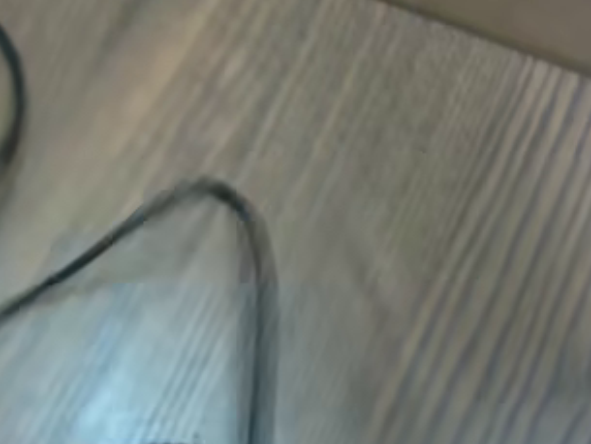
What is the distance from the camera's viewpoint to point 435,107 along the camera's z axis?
0.264 meters

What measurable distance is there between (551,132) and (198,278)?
0.495 feet

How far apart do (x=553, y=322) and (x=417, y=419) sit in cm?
6.3

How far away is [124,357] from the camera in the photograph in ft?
0.790

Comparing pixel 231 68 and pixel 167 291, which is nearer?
pixel 167 291

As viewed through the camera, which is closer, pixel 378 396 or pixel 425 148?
pixel 378 396

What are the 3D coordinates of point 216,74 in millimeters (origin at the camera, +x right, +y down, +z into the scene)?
(-34, -62, 267)

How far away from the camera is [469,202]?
255 millimetres

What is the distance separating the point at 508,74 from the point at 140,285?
0.171 m

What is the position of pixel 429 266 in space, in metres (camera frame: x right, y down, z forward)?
(0.051, 0.018, 0.249)

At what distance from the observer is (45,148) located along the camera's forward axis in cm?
26.0

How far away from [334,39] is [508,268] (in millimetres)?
117

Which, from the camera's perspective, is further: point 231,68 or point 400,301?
point 231,68

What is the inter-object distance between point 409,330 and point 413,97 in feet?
0.309

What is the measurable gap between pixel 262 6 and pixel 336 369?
0.155 m

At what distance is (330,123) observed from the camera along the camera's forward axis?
26.2 cm

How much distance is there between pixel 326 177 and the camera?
0.844 feet

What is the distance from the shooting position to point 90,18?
0.273 m

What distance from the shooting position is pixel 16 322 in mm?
243

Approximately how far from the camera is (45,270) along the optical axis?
248mm

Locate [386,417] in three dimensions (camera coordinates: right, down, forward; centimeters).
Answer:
(3.4, 7.4, 23.7)
